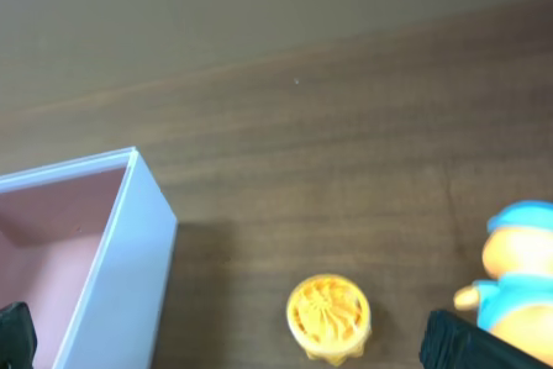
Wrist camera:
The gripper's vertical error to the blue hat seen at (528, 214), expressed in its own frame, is 1.8 inches down.
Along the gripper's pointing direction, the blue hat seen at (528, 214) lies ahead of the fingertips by 5.3 inches.
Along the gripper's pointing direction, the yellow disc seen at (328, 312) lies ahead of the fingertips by 4.7 inches.
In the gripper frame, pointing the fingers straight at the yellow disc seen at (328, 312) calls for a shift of 2.3 inches to the right and 4.3 inches down.
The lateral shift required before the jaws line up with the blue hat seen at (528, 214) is 6.8 inches to the right.
